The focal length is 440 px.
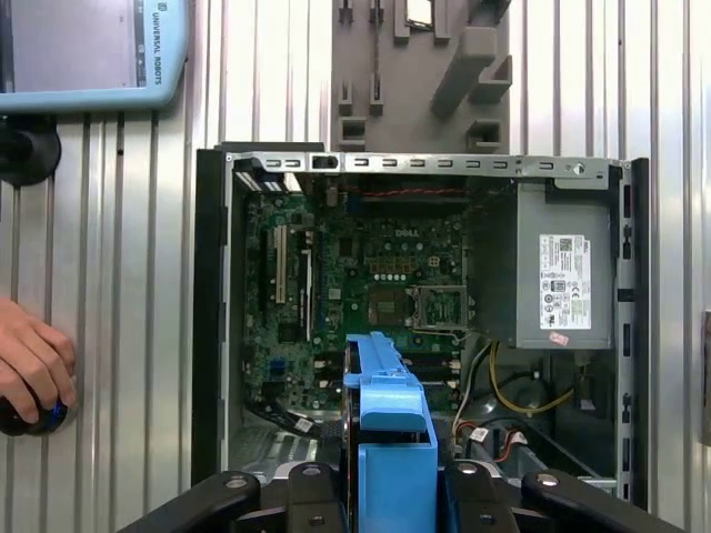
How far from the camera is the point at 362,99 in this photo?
1.684ft

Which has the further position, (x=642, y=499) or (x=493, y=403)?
(x=493, y=403)

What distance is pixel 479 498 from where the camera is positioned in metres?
0.10

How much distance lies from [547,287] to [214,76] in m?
0.44

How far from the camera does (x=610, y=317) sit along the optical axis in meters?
0.36

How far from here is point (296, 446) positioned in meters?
0.43

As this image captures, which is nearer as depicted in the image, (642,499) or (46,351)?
(642,499)

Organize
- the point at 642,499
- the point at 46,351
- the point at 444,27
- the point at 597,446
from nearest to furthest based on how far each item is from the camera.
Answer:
the point at 642,499, the point at 597,446, the point at 46,351, the point at 444,27

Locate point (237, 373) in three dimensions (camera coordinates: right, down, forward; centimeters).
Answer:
(-11.6, 10.3, 44.2)

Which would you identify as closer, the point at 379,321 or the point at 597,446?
the point at 597,446

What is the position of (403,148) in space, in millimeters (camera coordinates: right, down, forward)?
(59, -144, 514)

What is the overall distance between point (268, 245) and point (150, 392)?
22.1cm

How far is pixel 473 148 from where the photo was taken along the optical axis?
0.50 metres

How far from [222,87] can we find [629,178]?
438 mm

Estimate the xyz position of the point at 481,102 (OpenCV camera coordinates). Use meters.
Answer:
(0.151, -0.198, 0.516)

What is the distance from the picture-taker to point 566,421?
45.6 cm

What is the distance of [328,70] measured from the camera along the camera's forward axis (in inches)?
20.56

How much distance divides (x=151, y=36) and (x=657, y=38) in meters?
0.60

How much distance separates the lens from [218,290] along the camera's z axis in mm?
340

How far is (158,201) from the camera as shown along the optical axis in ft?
1.69

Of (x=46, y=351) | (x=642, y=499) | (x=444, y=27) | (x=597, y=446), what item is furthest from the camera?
(x=444, y=27)

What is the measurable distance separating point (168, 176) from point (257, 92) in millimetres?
144

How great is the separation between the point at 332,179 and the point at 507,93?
0.947ft
